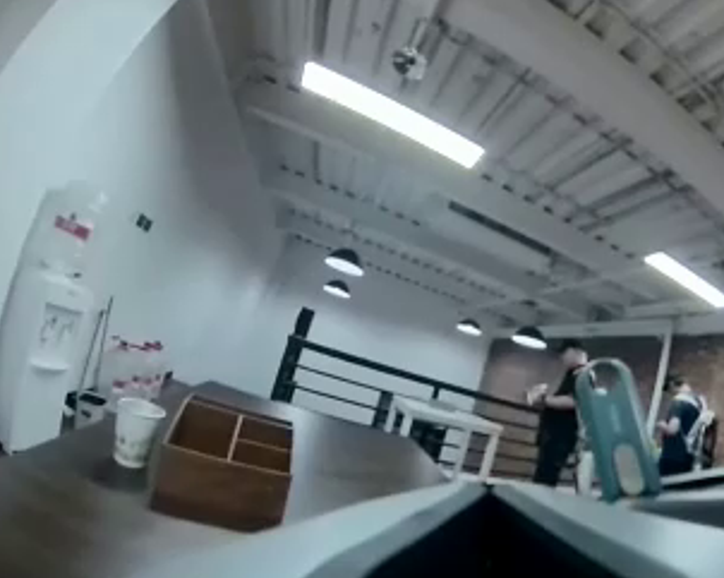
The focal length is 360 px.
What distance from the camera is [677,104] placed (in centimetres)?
156.6

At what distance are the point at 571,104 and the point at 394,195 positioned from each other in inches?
112.08

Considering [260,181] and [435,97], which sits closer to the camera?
[435,97]

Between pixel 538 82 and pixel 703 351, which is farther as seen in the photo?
pixel 703 351

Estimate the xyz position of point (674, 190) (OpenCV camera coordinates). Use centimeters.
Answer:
(253.5, -90.9, 224.1)

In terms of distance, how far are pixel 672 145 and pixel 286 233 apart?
5.699 m

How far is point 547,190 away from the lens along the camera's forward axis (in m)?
3.211

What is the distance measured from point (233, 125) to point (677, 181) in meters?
4.007

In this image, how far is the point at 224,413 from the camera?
631 millimetres

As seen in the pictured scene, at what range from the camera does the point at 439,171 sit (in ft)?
11.212

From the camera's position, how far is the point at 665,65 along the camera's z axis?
143.6 centimetres

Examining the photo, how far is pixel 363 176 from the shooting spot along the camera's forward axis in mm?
4603

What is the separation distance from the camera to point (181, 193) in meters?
3.114

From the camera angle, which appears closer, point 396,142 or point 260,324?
point 396,142

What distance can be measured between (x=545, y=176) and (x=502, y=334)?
321.2 cm

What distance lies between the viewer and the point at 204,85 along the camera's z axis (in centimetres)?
271.3

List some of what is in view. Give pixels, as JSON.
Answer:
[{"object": "knife", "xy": [614, 432]}]

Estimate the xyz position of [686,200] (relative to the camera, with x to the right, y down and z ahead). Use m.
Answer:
(2.712, -0.853, 2.258)
